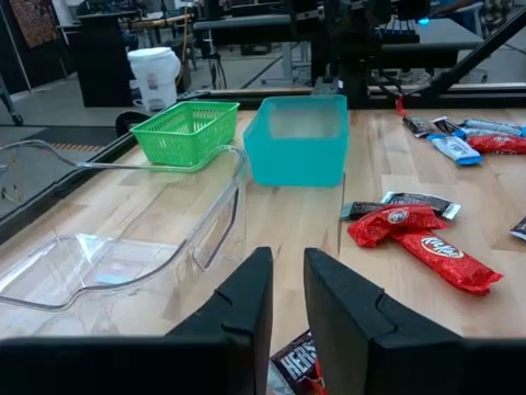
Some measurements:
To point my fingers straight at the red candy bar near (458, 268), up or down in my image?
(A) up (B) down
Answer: B
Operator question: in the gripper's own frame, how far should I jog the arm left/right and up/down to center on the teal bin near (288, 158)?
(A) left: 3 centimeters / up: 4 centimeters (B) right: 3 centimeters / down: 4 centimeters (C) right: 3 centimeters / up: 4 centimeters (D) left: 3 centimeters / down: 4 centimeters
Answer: B
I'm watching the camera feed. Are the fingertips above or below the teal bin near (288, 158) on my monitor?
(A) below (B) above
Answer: A
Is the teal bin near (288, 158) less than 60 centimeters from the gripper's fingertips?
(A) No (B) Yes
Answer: B
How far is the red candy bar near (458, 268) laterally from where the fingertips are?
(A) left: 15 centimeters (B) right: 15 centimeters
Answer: B
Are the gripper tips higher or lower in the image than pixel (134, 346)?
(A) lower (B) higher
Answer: B
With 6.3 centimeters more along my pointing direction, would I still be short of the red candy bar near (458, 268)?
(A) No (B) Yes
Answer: B
